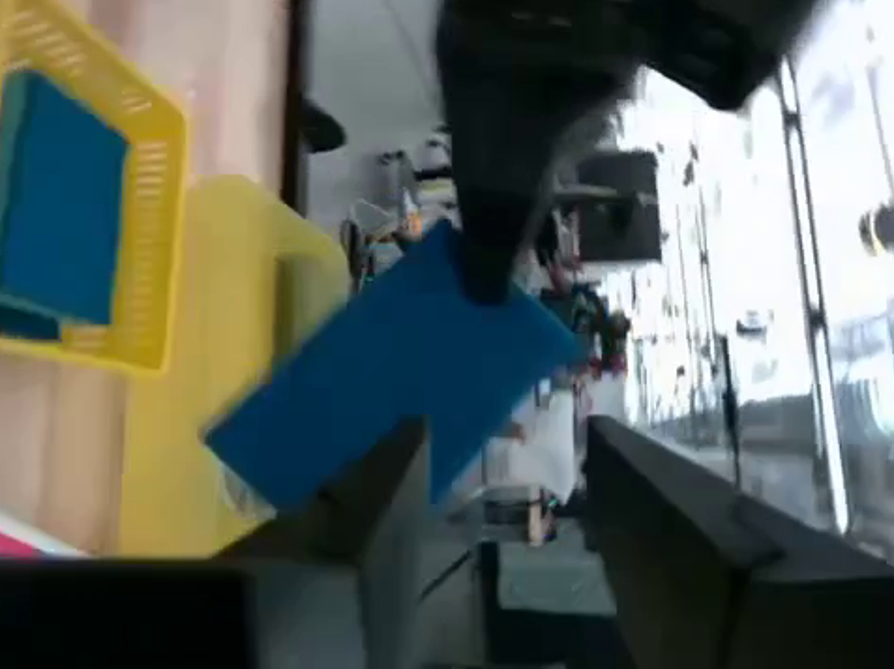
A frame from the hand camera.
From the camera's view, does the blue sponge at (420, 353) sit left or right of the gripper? Left
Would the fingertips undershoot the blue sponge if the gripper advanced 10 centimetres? No
